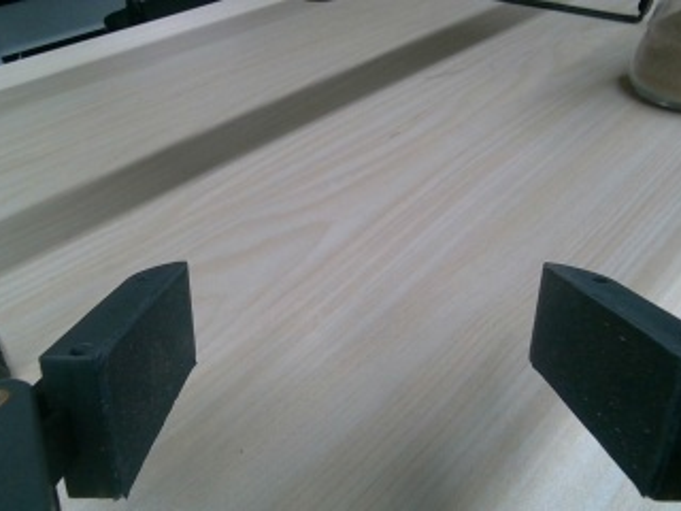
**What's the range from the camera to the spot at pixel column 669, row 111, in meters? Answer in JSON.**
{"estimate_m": 0.235}

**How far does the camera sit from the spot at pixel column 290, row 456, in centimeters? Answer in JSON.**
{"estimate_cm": 11.6}

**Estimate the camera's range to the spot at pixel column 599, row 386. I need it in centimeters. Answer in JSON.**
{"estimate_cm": 8.0}

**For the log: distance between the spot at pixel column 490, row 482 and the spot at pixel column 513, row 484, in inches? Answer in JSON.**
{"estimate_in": 0.2}

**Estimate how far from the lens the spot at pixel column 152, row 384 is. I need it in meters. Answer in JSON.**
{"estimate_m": 0.075}

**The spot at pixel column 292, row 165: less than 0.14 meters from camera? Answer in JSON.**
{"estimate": false}

